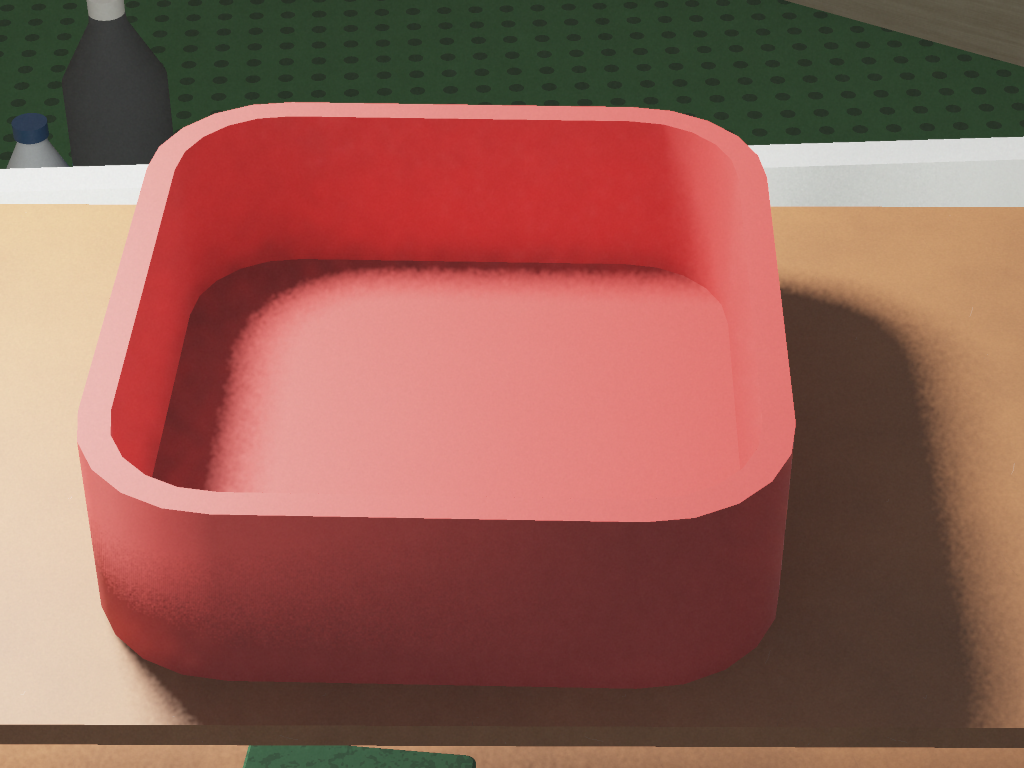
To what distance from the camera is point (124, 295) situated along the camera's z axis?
52.4cm

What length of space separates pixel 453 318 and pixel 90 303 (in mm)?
97

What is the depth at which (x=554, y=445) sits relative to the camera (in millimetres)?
552

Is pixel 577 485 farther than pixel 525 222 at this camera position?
No

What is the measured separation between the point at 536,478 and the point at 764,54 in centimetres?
313.8

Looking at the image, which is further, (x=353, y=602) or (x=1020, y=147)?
(x=1020, y=147)

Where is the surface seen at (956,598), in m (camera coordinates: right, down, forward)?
(0.100, 0.048, 0.514)

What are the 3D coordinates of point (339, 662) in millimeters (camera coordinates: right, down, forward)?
(-37, 60, 489)

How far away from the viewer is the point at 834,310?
0.601m

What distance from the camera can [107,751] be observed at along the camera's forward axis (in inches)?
29.74

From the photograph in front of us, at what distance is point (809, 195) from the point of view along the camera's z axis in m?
1.079

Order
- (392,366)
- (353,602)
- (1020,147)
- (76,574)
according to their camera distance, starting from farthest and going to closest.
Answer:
(1020,147), (392,366), (76,574), (353,602)

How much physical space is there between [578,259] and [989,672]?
0.174 m

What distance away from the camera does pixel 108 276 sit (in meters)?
0.613

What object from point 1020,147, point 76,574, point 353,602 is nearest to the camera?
point 353,602

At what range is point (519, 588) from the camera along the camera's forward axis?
47.4cm

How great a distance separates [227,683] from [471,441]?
0.094 m

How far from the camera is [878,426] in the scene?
22.15 inches

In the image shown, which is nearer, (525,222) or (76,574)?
(76,574)

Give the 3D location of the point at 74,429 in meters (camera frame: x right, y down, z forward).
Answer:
(-0.107, 0.011, 0.561)

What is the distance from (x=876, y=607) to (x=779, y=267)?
134mm

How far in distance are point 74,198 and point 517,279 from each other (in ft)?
1.626

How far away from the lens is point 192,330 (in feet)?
1.931
